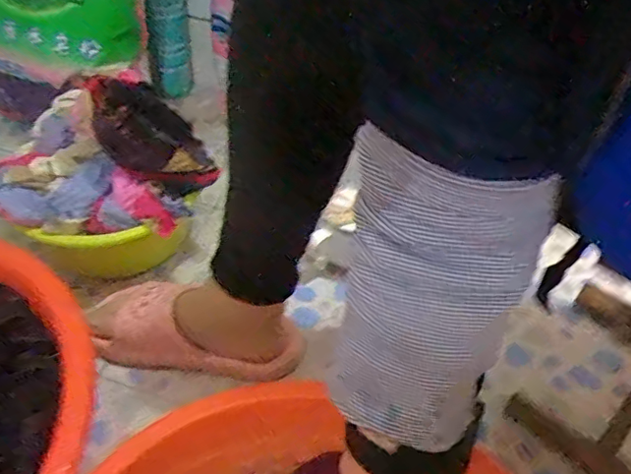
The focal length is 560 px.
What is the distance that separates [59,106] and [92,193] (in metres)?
0.14

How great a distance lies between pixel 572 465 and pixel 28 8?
950mm

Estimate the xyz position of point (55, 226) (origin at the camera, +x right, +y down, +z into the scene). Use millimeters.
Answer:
(-284, -11, 616)

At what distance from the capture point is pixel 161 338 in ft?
2.00

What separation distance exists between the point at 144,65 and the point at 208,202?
0.836 feet

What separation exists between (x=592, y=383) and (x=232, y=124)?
1.640 feet

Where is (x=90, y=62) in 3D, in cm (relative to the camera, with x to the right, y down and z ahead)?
(-32.8, -25.4, 82.3)

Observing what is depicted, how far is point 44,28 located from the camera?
749 millimetres

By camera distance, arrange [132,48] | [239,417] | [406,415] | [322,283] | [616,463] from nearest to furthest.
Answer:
[406,415]
[239,417]
[616,463]
[322,283]
[132,48]

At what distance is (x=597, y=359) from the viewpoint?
2.148 ft

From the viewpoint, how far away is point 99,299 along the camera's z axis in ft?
2.21

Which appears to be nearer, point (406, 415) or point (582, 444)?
point (406, 415)

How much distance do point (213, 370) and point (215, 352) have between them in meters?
0.02

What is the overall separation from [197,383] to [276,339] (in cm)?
9.7

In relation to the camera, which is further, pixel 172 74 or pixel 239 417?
pixel 172 74

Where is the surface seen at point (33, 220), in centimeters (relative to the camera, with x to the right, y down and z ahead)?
(-30.6, -1.8, 61.3)

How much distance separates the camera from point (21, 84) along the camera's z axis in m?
0.85

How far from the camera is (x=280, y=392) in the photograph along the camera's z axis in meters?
0.47

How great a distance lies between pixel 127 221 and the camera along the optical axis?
62.8cm

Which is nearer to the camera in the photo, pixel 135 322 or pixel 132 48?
pixel 135 322

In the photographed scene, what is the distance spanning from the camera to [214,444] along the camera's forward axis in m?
0.47

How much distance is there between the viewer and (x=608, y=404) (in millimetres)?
640

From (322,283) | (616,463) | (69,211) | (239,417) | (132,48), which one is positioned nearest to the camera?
(239,417)
